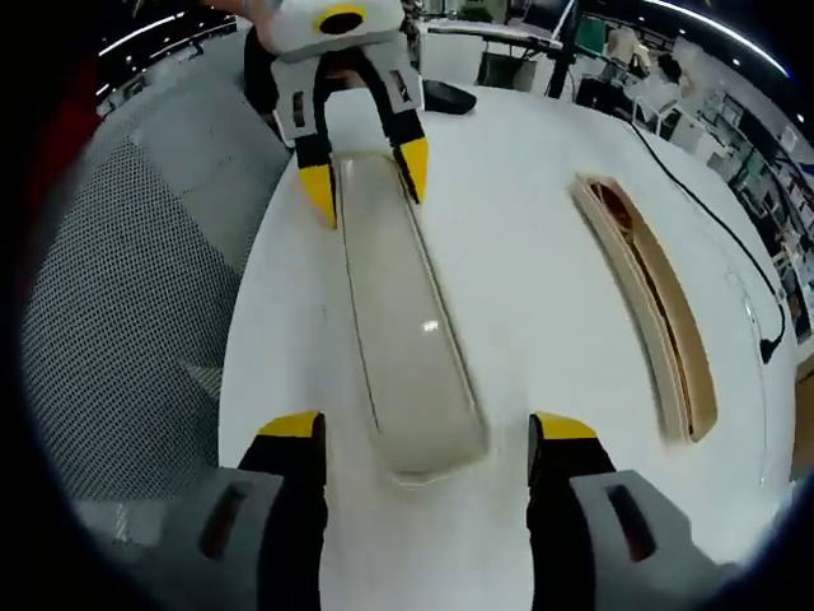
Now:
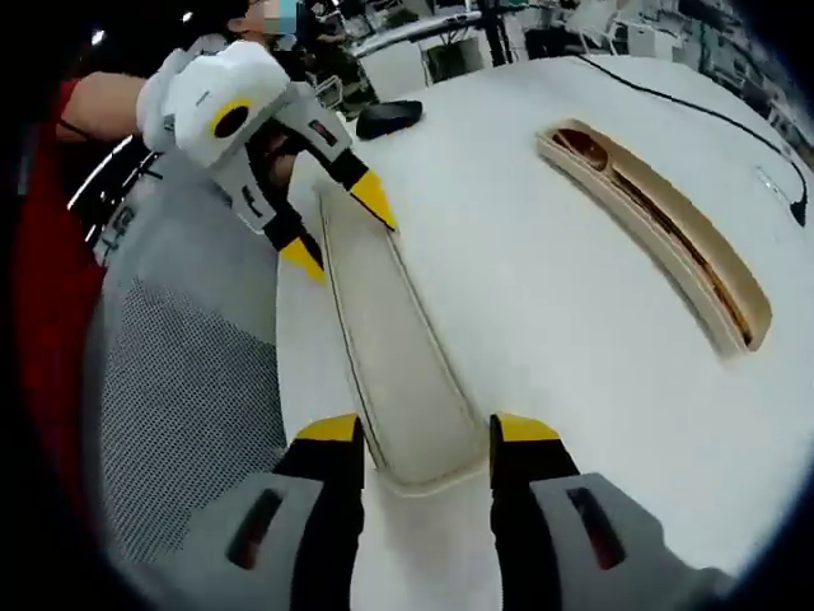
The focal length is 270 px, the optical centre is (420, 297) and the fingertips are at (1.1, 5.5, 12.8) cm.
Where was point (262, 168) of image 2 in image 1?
[322, 87]
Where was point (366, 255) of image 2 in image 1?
[383, 214]
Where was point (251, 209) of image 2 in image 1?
[293, 116]
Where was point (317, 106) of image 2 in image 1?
[406, 60]
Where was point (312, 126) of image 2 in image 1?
[392, 74]
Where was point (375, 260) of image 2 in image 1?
[392, 223]
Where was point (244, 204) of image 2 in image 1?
[289, 108]
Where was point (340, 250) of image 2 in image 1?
[353, 201]
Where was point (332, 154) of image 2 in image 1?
[398, 108]
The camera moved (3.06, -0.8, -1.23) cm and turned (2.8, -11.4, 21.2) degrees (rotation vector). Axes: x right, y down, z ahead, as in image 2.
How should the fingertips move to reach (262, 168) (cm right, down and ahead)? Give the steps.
In image 1: (322, 87)
Lens distortion: too large to triangulate
Depth ≈ 15.8 cm
Right of the camera ≈ -11.7 cm
Down from the camera ≈ -9.5 cm
Offset = (right, down, depth) − fingertips = (-11.7, -9.5, 15.8) − (1.1, 5.5, 12.8) = (-12.8, -15.0, 3.0) cm
Would closing now pinch that exact spot? no
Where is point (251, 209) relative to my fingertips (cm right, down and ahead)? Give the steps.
In image 1: (293, 116)
Lens distortion: too large to triangulate
Depth ≈ 15.8 cm
Right of the camera ≈ -12.1 cm
Down from the camera ≈ -6.3 cm
Offset = (right, down, depth) − fingertips = (-12.1, -6.3, 15.8) − (1.1, 5.5, 12.8) = (-13.2, -11.8, 3.0) cm
Would closing now pinch that exact spot? no
